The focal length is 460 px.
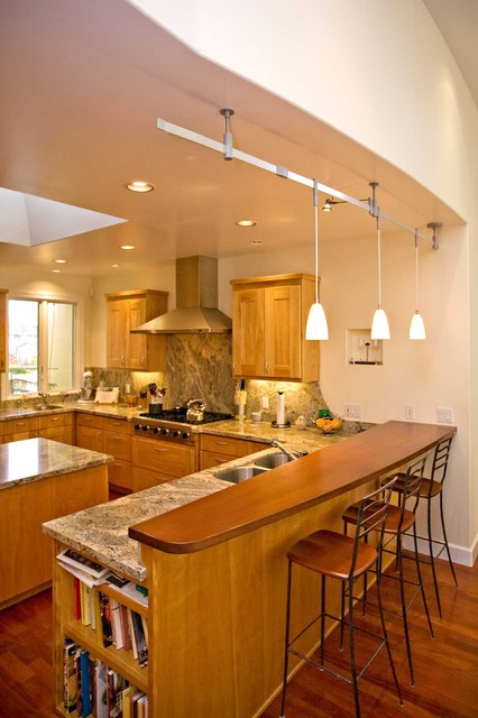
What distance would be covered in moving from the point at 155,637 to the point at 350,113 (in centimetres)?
218

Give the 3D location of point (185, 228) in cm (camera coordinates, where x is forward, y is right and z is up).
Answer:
(369, -43, 105)

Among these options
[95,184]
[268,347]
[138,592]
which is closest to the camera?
[138,592]

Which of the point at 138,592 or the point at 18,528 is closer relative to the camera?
the point at 138,592

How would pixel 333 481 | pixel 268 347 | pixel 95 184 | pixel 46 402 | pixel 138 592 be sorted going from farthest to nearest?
pixel 46 402 > pixel 268 347 > pixel 95 184 > pixel 333 481 > pixel 138 592

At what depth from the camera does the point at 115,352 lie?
19.5 ft

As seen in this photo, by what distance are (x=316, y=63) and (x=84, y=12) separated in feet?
3.03

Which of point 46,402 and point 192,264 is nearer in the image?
point 192,264

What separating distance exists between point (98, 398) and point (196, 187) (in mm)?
4240

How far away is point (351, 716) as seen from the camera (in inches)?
83.7

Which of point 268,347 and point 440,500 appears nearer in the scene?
point 440,500

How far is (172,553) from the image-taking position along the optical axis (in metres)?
1.53

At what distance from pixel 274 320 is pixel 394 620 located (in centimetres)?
256

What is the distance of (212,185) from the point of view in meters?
2.65

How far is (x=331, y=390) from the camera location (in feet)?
14.1

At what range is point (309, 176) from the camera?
2422 millimetres

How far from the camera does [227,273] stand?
507 cm

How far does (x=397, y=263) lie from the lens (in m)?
3.89

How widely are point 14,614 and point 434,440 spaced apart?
2.98m

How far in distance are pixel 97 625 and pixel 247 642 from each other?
67 cm

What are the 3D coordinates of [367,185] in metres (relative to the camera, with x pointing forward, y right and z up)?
(2.56, 0.71, 0.96)

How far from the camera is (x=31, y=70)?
1.50 meters

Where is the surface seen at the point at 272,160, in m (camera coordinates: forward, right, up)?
(2.21, 0.16, 0.95)
